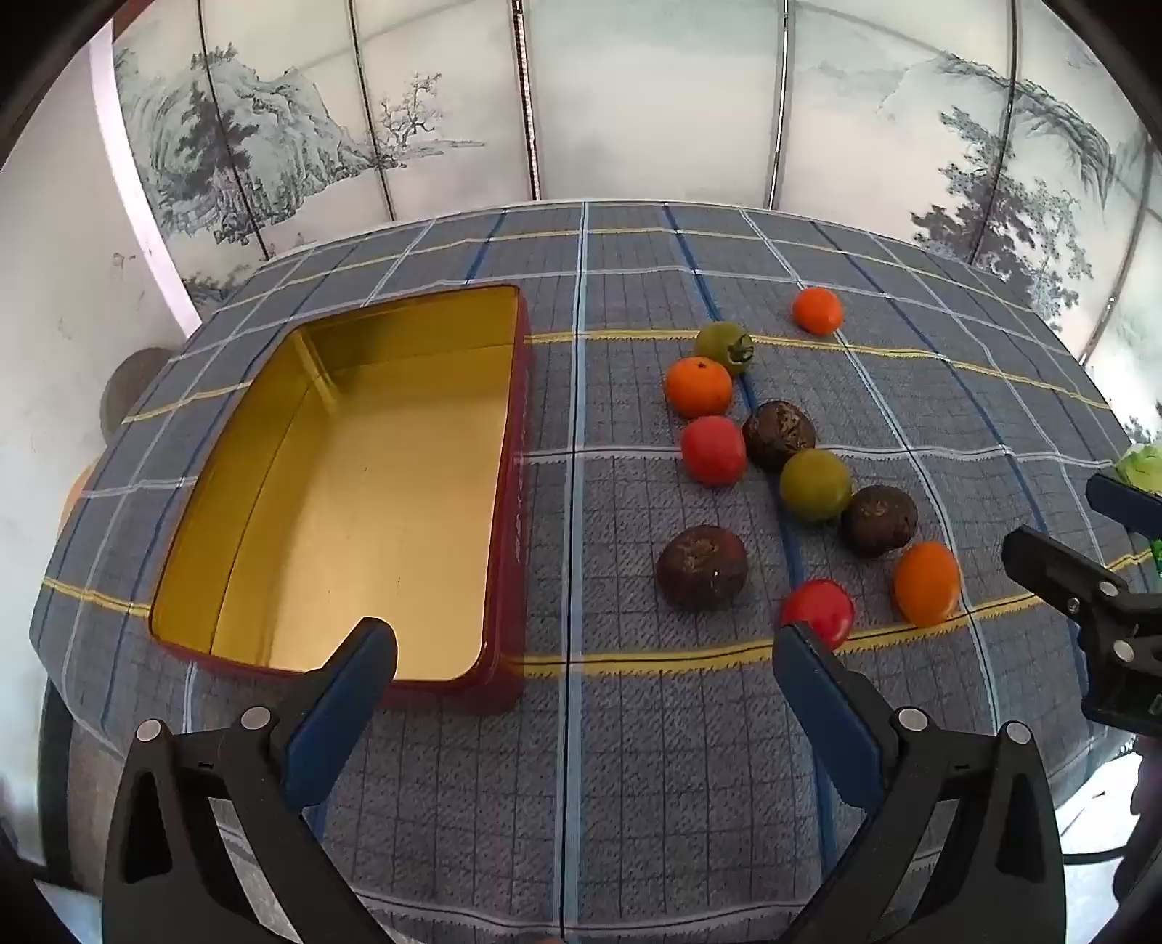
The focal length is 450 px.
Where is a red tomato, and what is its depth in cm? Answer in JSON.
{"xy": [712, 444], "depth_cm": 20.0}
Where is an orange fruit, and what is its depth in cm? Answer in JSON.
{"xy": [926, 582], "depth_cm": 15.0}
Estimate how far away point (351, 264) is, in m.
0.441
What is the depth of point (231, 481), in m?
0.200
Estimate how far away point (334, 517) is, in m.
0.216
